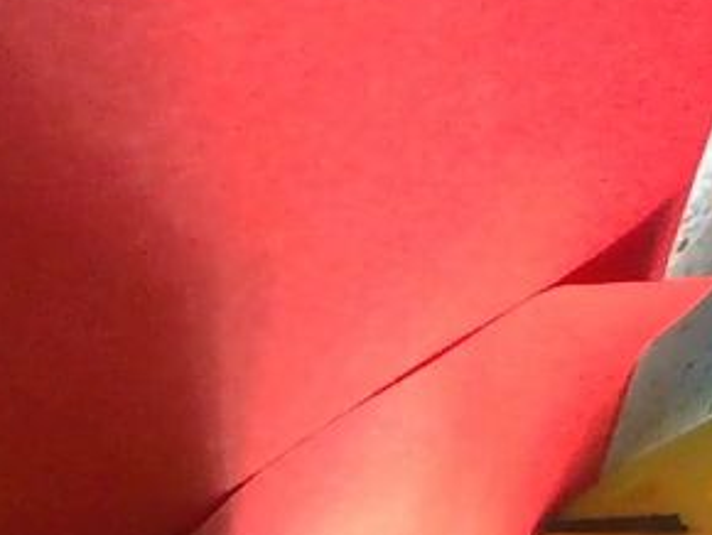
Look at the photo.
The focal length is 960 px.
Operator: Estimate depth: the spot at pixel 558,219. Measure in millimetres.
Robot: 97 mm
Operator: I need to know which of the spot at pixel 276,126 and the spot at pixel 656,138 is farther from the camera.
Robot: the spot at pixel 656,138
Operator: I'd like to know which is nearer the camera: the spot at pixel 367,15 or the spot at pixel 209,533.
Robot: the spot at pixel 367,15
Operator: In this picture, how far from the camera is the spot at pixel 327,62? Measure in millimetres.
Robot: 65 mm
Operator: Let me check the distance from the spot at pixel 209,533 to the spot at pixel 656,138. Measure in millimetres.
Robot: 59 mm
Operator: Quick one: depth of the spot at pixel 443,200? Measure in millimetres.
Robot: 82 mm
